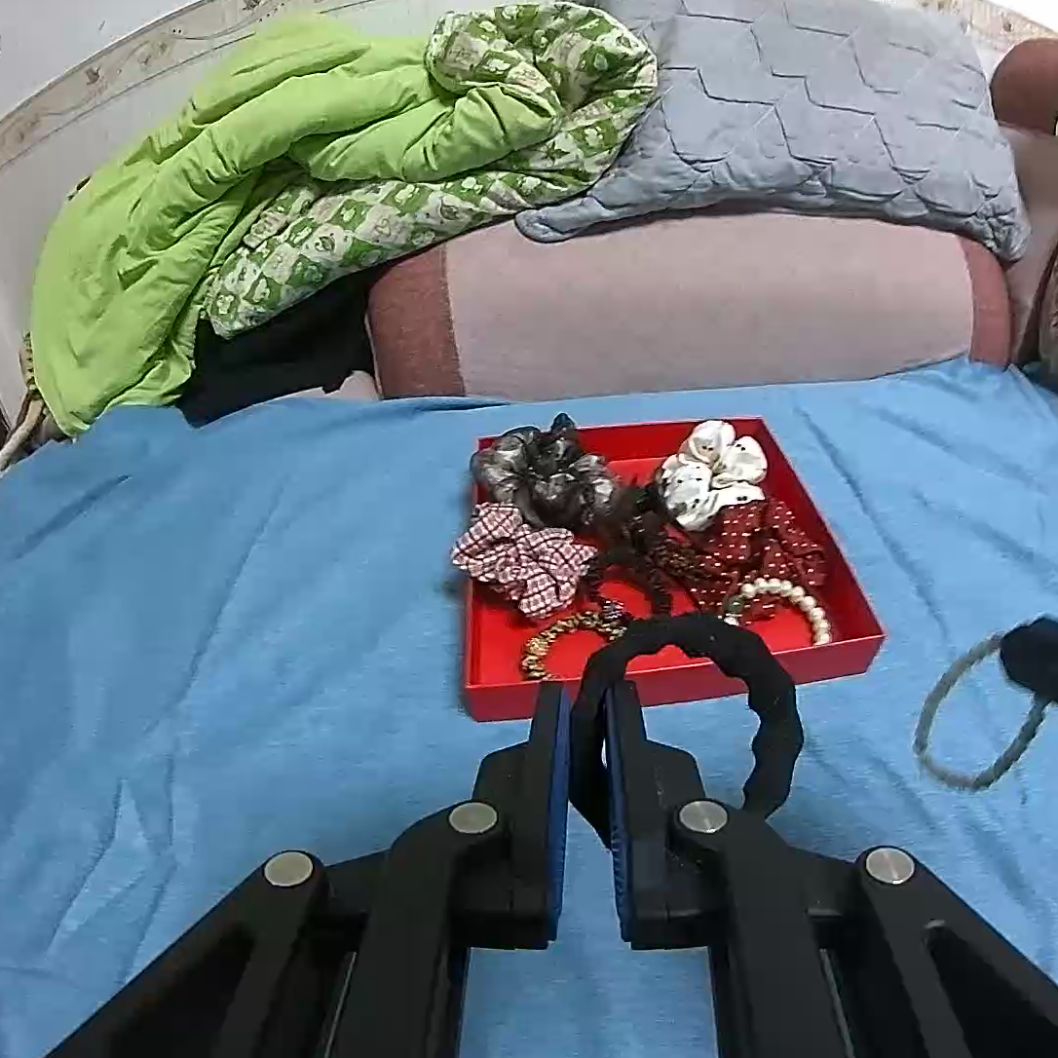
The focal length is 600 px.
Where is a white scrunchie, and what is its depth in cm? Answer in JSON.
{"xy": [715, 472], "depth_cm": 44.2}
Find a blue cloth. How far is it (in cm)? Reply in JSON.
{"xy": [184, 657], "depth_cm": 33.4}
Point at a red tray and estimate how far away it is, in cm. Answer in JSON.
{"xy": [498, 630], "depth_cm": 35.9}
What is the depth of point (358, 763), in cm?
29.0
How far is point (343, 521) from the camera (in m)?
0.441
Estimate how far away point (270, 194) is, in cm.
52.1
